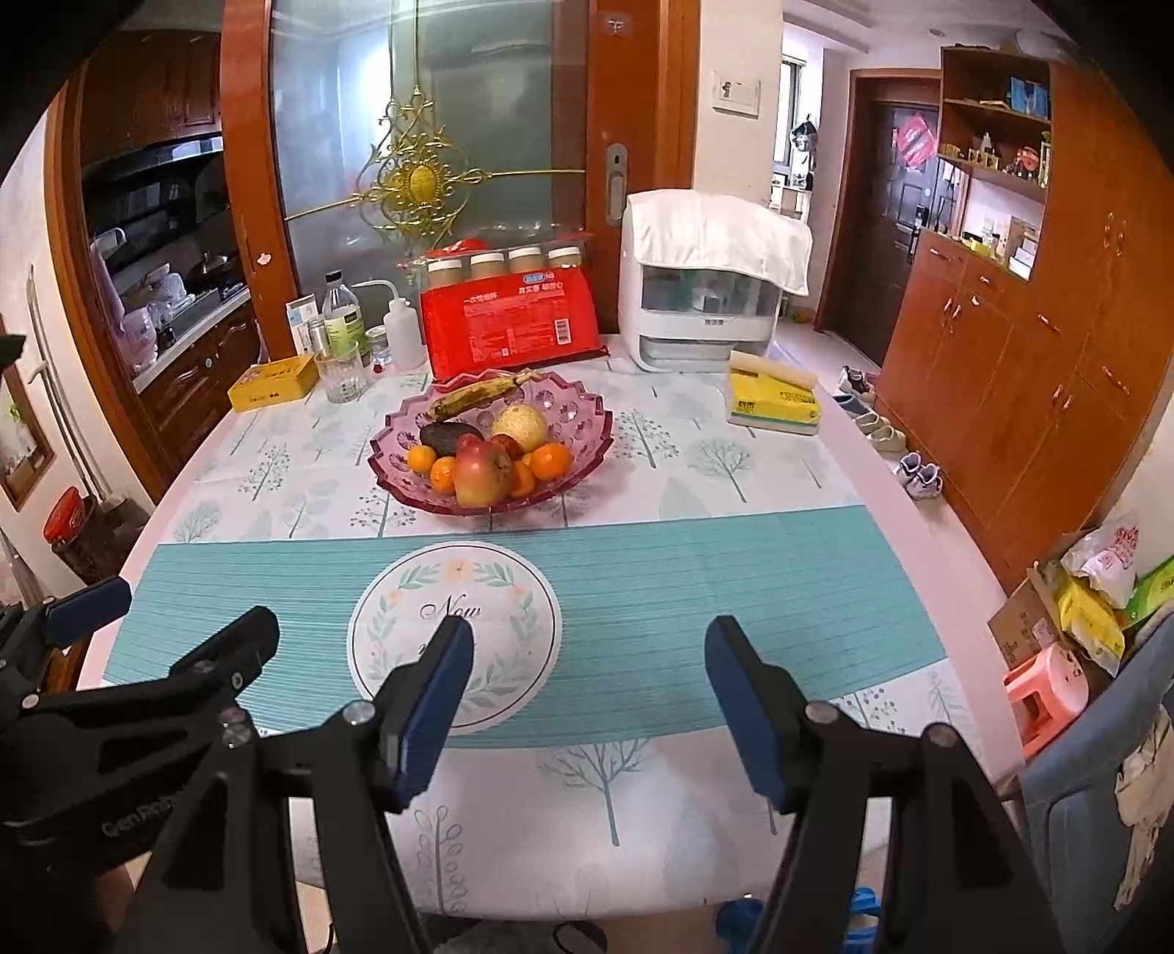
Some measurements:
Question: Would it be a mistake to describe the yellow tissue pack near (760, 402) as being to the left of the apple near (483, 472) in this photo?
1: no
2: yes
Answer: 2

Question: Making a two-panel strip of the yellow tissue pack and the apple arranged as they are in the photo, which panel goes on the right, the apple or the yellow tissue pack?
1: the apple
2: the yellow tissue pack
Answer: 2

